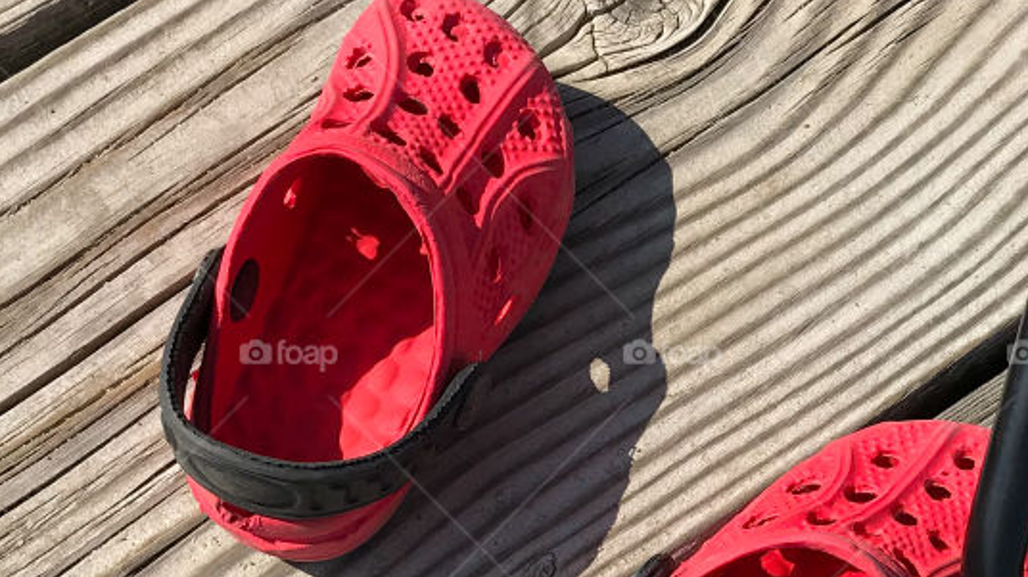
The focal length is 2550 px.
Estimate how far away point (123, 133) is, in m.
0.649
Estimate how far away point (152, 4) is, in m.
0.655
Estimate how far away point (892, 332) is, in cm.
64.6
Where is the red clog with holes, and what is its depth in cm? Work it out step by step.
Location: (369, 276)
Opposite edges: (240, 537), (501, 22)
Size in the image = √((501 - 240)² + (537 - 22)²) = 577 px
True size ≈ 14.0 cm
Distance = focal length · true size / size in the image = 2550 · 14.0 / 577 = 61.9 cm
